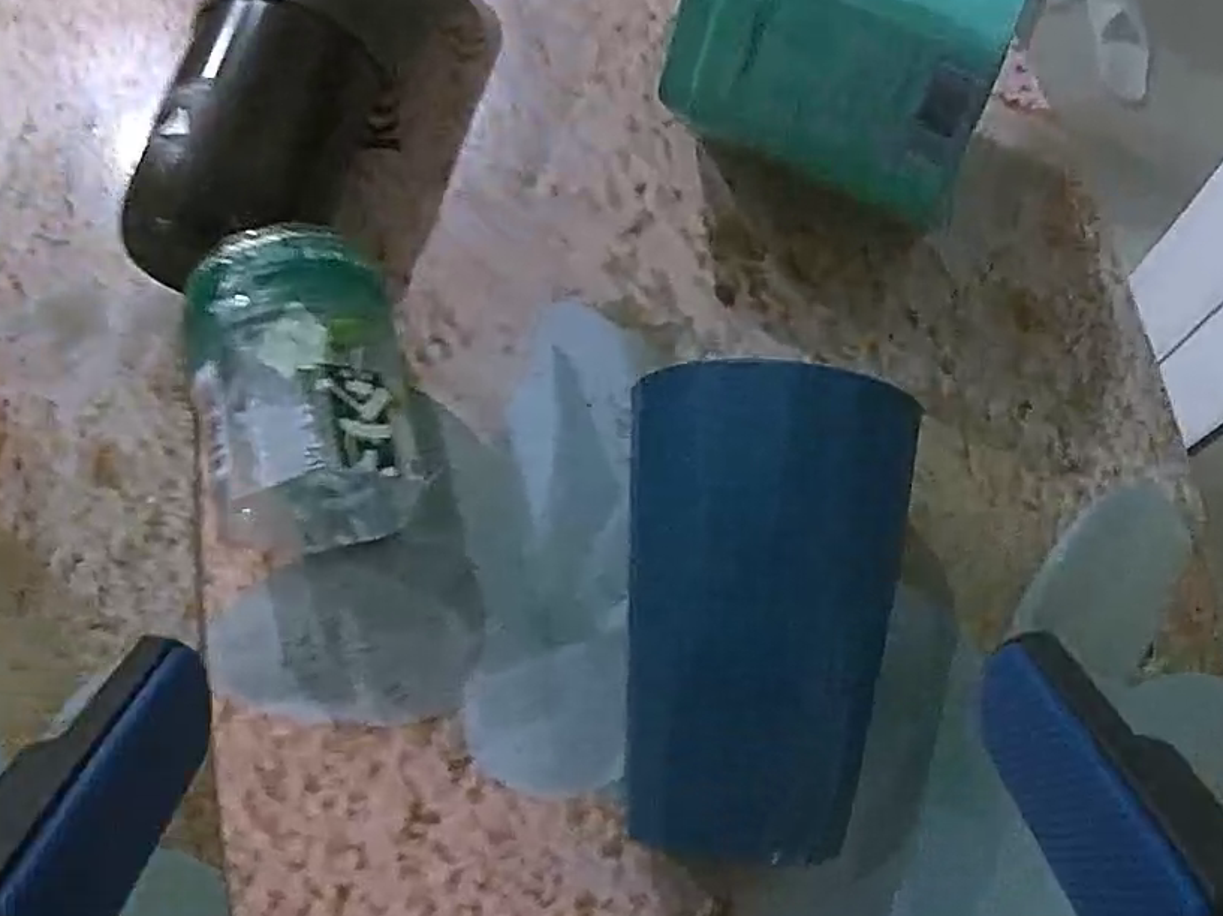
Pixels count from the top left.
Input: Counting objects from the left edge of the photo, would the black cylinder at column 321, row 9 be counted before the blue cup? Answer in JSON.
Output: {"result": "yes"}
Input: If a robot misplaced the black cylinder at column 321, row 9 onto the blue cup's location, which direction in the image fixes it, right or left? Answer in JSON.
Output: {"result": "left"}
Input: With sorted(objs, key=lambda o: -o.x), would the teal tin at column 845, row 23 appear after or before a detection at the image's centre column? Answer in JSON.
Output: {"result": "before"}
